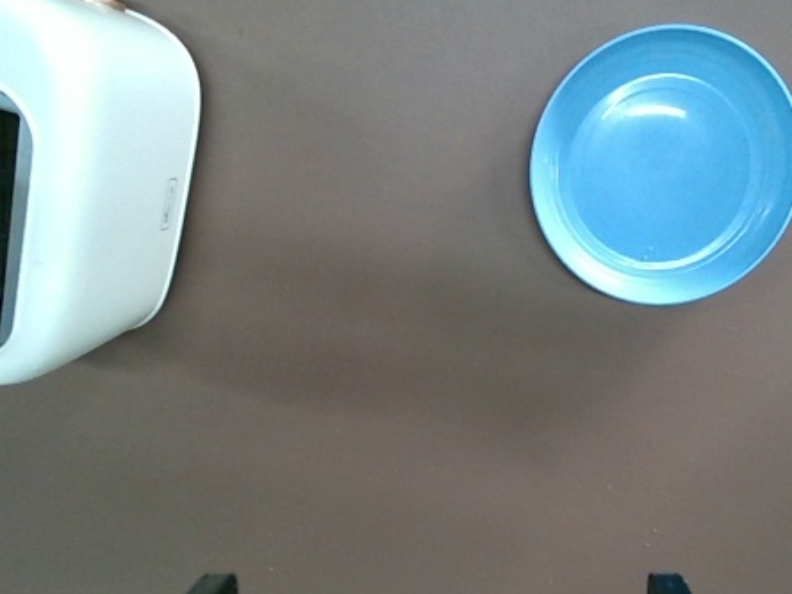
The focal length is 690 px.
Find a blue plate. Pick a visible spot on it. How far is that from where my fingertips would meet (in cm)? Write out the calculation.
Where the fingertips would meet: pixel (446, 588), depth ≈ 16.4 cm
Blue plate: pixel (668, 150), depth ≈ 51.3 cm
Forward = object depth - fingertip depth = 51.3 - 16.4 = 34.9 cm
Right of the fingertips ≈ 14.3 cm
Down from the fingertips ≈ -19.3 cm
Distance = √(forward² + right² + down²) = √(34.9² + 14.3² + (-19.3)²) = 42.4 cm
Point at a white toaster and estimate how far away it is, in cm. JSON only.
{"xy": [57, 97], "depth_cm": 35.2}
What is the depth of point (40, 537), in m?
0.61
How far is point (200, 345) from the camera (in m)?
0.56
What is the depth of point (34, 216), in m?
0.36
